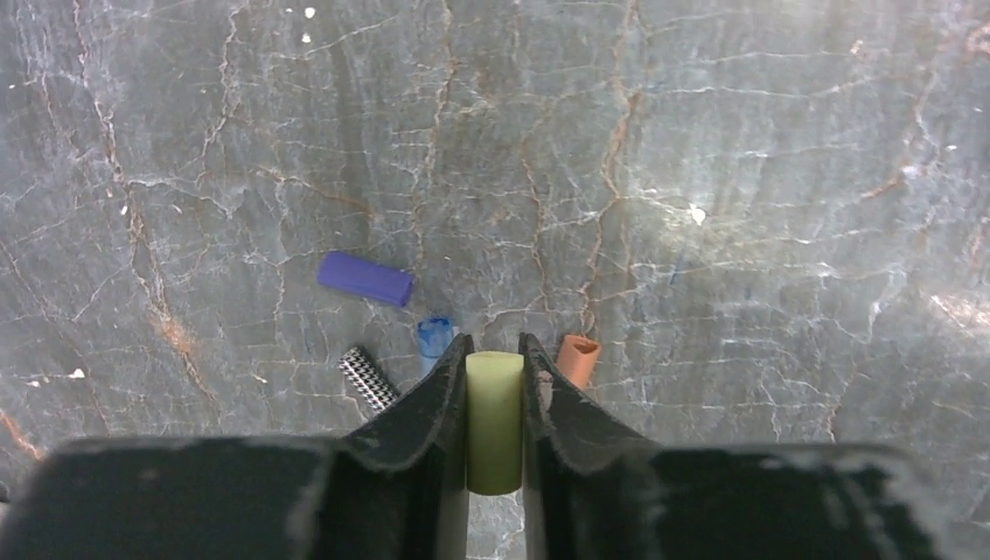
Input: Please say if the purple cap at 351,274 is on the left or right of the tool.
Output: The answer is left.
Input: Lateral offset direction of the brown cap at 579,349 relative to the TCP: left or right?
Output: Right!
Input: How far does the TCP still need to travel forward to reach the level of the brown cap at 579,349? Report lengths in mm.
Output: About 12 mm.
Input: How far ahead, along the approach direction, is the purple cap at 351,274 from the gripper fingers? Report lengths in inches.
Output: Around 1 in to go.
